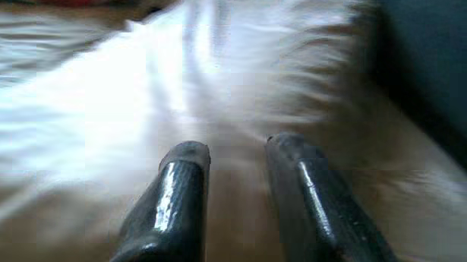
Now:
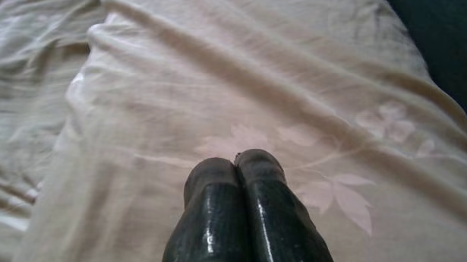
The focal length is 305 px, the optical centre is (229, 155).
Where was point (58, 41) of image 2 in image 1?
hidden
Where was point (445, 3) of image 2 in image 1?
[455, 30]
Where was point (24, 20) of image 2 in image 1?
hidden
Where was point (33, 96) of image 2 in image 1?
hidden
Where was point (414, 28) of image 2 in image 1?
[430, 59]
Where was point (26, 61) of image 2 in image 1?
hidden
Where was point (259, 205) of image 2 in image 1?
on the gripper
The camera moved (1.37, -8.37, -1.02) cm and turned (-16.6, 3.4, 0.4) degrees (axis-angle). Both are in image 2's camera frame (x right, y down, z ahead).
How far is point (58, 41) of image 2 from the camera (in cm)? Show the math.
Match in image 1: hidden, so can't triangulate
Depth by eye ≈ 47.6 cm
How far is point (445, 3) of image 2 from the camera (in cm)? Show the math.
Match in image 1: (455, 30)
Lens distortion: small
Without the rotation = (455, 30) rotated by (16.6, -3.4, -0.4) degrees = (464, -83)
Parallax in y = -83 - 3 = -86 px
Pixels from centre = -83 - 155 = -238 px
Depth = (focal length * move down - pixels from centre * move ahead) / parallax = (305 * (-8.37) - (-238) * (-1.02)) / (-86) = (-2552.85 - 242.76) / (-86) = -2795.61 / (-86) = 32.5 cm
